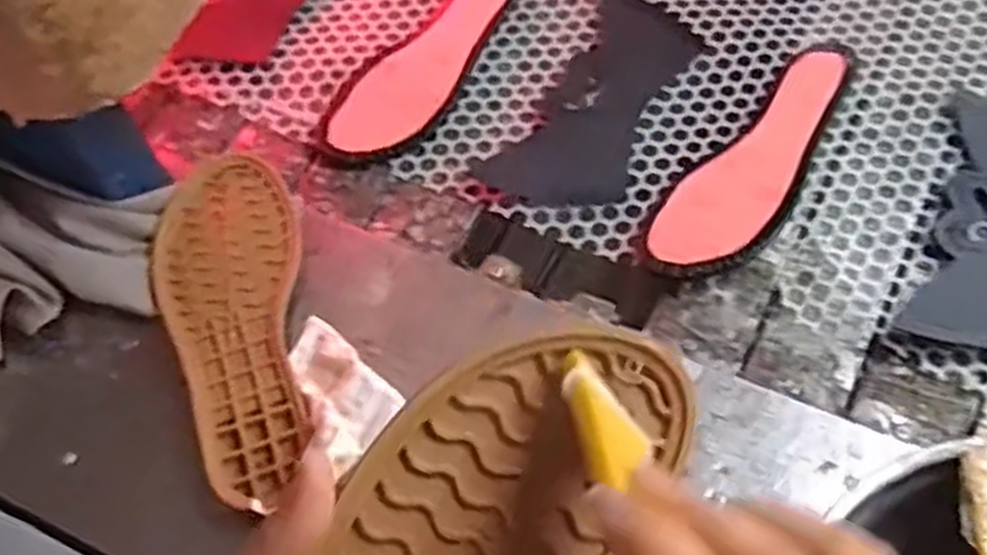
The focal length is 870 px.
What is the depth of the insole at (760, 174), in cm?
58.9
